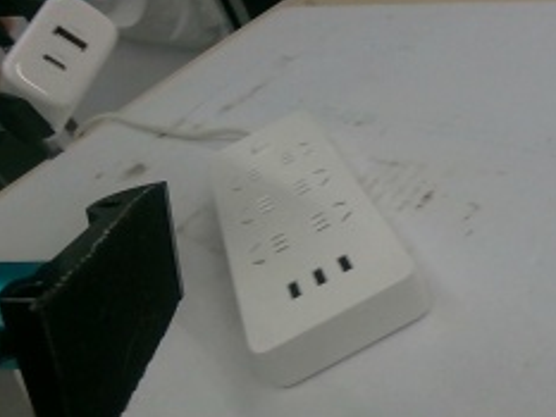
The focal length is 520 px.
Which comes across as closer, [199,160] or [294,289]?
[294,289]

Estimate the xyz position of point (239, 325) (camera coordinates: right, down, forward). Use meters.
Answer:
(-0.021, 0.067, 0.298)

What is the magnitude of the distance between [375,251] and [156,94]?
51.3cm

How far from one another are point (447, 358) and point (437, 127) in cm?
19.4

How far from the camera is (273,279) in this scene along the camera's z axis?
26.9cm

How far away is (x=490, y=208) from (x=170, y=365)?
200 mm

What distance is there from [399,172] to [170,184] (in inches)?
8.56

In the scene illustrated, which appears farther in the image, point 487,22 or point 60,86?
point 487,22

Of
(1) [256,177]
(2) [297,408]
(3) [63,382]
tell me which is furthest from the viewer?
(1) [256,177]

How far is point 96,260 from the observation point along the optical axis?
7.6cm

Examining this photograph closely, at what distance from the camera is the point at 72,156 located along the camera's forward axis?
2.092ft

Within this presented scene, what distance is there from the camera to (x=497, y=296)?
0.235 meters

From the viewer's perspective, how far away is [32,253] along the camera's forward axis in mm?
485

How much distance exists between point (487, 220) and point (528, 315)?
7.0cm

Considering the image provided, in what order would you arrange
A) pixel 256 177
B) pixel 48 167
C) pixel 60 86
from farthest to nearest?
pixel 48 167, pixel 256 177, pixel 60 86

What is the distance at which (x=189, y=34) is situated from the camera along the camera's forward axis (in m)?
1.979

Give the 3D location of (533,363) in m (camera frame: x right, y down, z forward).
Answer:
(0.107, 0.065, 0.202)

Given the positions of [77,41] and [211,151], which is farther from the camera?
[211,151]

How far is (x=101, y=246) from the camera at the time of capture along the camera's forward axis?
0.255 feet

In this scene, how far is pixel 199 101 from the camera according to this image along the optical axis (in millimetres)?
605

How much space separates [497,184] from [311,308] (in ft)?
0.455

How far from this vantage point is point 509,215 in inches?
10.63

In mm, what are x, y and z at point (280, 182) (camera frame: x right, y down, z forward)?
(3, -17, 340)
